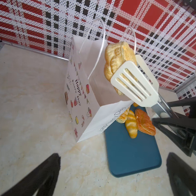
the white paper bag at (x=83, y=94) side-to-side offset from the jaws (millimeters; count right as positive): -74
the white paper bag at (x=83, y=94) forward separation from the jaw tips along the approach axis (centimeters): 19.4
